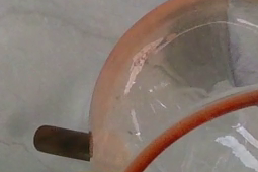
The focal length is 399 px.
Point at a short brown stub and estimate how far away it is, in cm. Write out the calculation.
Pixel: (62, 142)
Endpoints: (60, 156), (65, 129)
Apparent size = √((65 - 60)² + (156 - 129)²) = 27 px
Physical size ≈ 2.1 cm
Depth = focal length · physical size / apparent size = 399 · 2.1 / 27 = 31.0 cm
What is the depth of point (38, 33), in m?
0.360
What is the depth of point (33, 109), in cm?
35.7
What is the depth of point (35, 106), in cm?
35.9
